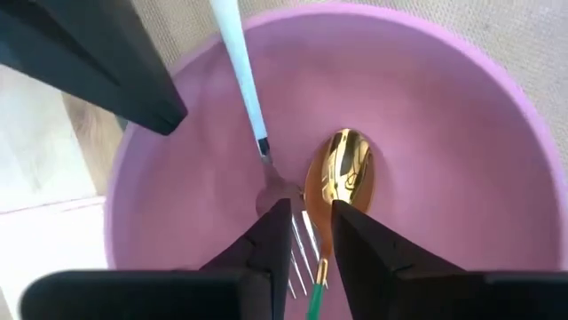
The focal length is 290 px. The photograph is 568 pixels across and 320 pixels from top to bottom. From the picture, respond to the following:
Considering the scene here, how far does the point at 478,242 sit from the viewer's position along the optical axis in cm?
10.9

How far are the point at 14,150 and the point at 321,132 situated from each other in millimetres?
193

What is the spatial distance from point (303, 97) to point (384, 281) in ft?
0.294

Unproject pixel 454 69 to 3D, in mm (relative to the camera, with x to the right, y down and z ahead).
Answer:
(53, -29, 88)

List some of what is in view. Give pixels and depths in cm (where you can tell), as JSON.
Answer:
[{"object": "gold spoon", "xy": [344, 173], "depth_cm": 13.9}, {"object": "green handle", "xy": [314, 298]}]

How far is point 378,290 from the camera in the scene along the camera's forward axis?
66 millimetres

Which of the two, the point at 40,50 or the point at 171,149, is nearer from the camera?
the point at 40,50

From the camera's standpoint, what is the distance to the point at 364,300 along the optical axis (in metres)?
0.074

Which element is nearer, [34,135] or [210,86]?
[210,86]

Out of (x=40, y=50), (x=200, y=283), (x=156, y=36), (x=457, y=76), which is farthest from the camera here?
(x=156, y=36)

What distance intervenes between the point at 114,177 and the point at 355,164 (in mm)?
101

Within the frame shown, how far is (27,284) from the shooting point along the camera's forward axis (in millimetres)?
186

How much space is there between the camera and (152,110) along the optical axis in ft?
0.262

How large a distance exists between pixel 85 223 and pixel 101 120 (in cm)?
6.5

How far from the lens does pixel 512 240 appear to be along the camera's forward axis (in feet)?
0.320

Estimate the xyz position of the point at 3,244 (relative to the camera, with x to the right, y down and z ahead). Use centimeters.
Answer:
(-18.2, 5.4, 18.5)

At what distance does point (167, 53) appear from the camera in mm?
167

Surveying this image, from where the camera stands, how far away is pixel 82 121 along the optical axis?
17.5 centimetres
